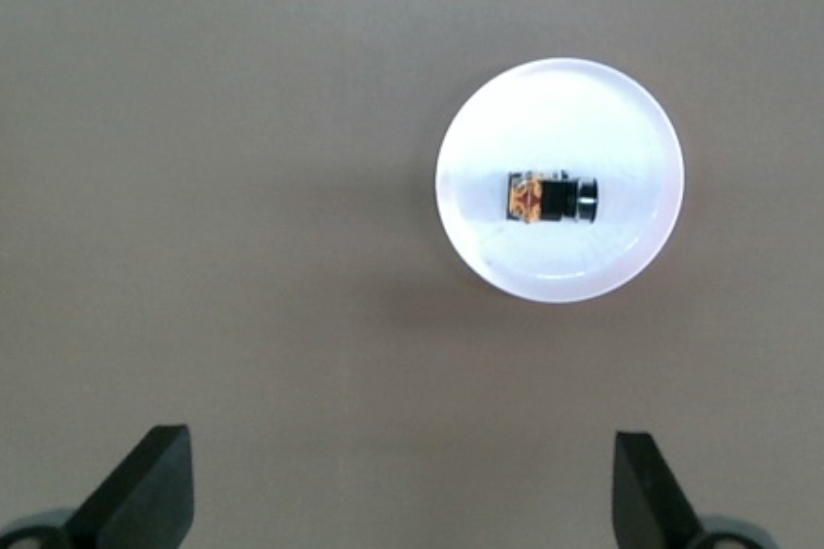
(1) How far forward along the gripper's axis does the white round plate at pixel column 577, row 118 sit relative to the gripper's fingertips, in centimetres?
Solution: 38.9 cm
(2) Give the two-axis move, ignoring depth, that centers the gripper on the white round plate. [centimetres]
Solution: right: 10.5 cm, up: 6.7 cm
